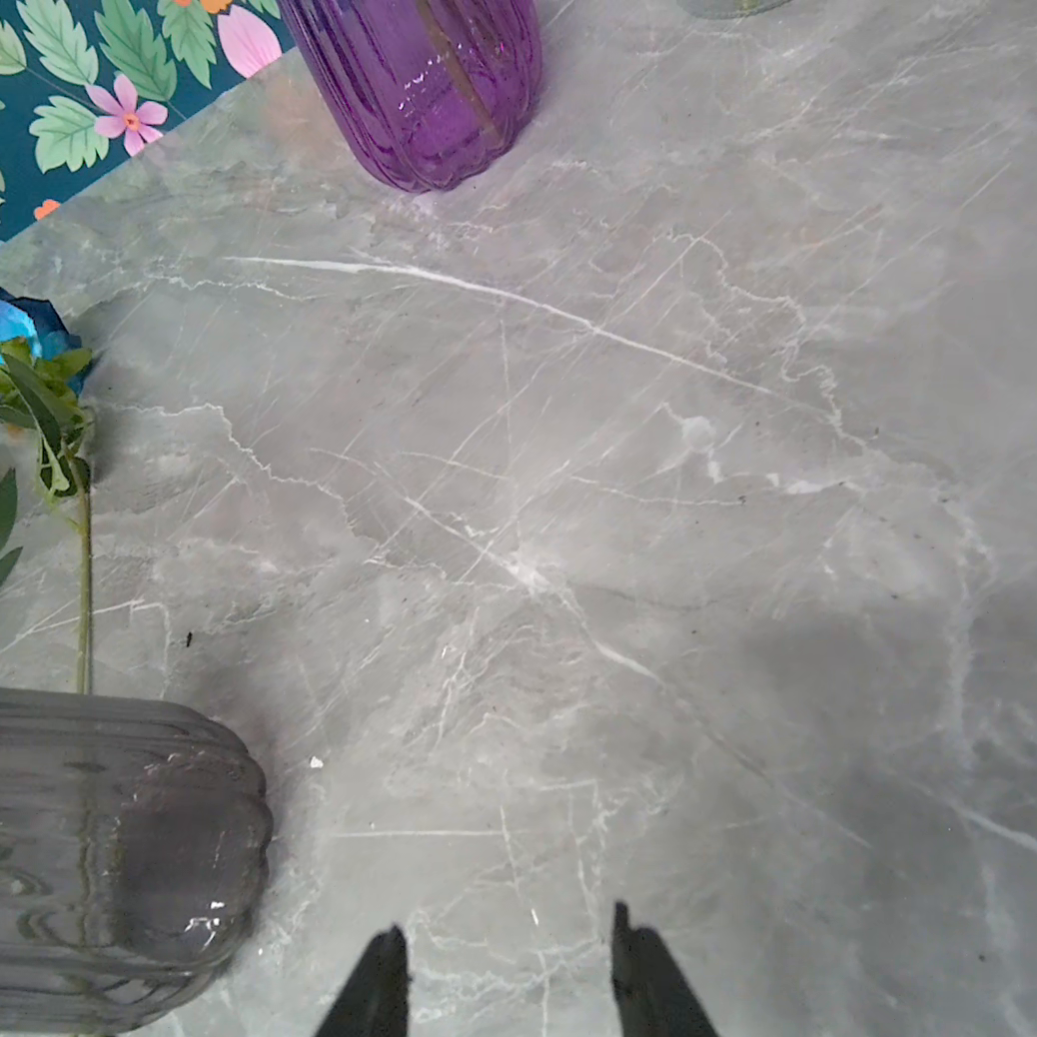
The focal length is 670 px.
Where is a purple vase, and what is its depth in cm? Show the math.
Position in the image: (427, 72)
Endpoints: (325, 95), (537, 95)
Size in pixels = 537 - 325 = 212 px
Actual size ≈ 9.9 cm
Depth = focal length · actual size / size in pixels = 670 · 9.9 / 212 = 31.3 cm
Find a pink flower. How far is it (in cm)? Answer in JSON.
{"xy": [127, 118], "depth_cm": 54.4}
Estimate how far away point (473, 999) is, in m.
0.198
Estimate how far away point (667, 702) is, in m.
0.203
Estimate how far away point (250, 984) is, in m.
0.232
